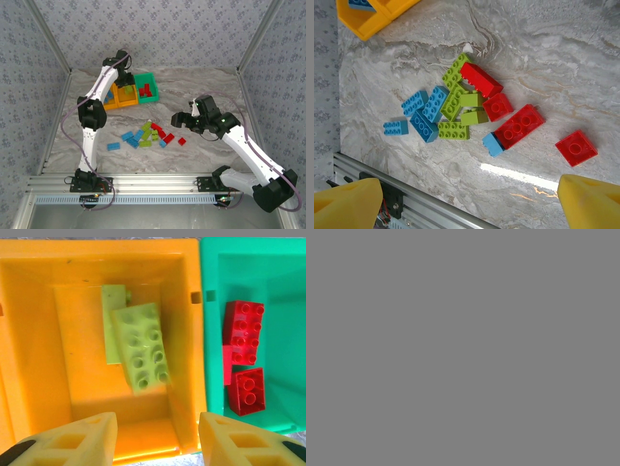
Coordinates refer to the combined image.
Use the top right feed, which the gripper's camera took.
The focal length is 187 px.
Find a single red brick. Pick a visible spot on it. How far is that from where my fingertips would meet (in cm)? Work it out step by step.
Where the fingertips would meet: at (469, 185), depth ≈ 9.3 cm
Single red brick: at (576, 148), depth ≈ 21.3 cm
Forward = object depth - fingertip depth = 21.3 - 9.3 = 12.0 cm
Right of the fingertips ≈ 12.4 cm
Down from the fingertips ≈ 0.3 cm
Distance = √(forward² + right² + down²) = √(12.0² + 12.4² + 0.3²) = 17.3 cm
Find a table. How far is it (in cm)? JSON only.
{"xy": [553, 57], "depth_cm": 24.1}
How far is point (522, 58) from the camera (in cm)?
26.5
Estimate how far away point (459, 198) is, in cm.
34.6
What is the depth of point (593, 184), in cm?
7.7
